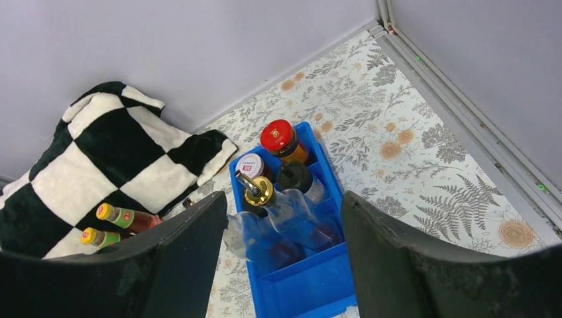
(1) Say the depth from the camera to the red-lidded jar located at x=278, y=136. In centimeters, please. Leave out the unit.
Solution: 52.7
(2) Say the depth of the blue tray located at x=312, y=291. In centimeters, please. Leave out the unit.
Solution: 51.1
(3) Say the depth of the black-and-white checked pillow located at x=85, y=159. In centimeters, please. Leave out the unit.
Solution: 66.3
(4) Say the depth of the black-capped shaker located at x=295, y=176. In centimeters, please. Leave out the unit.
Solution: 50.0
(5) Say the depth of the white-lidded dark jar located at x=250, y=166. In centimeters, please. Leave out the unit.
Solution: 57.9
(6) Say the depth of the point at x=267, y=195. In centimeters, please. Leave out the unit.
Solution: 32.9
